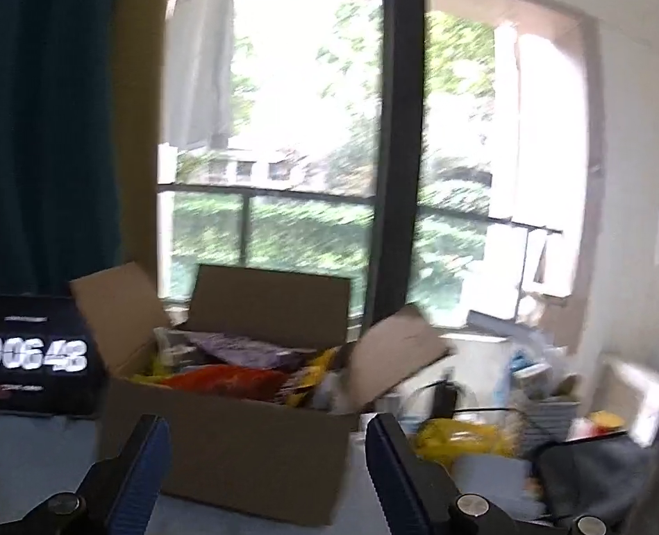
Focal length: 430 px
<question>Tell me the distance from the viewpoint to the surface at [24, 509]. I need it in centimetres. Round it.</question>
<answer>Roughly 31 centimetres from the viewpoint.</answer>
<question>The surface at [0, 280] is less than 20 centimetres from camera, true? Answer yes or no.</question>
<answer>No.</answer>
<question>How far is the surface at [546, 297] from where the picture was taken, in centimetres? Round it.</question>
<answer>It's roughly 211 centimetres from the lens.</answer>
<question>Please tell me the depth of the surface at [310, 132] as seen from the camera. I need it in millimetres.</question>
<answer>It's about 2008 millimetres away.</answer>
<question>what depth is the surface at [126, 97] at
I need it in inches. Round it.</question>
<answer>About 20 inches from the camera.</answer>
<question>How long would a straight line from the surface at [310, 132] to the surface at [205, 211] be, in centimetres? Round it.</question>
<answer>approx 65 centimetres</answer>
